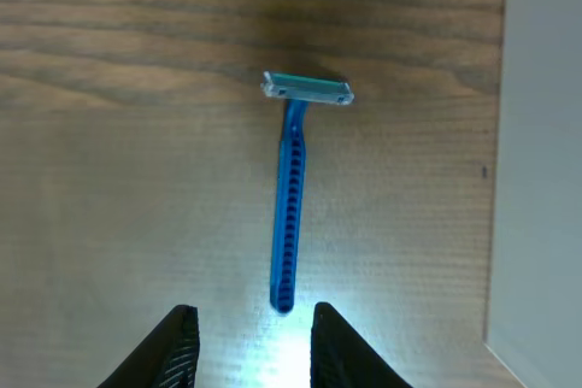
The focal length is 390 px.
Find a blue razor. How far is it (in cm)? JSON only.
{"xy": [301, 89], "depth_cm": 16.8}
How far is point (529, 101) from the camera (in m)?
0.177
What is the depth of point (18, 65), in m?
0.203
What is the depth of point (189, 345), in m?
0.086
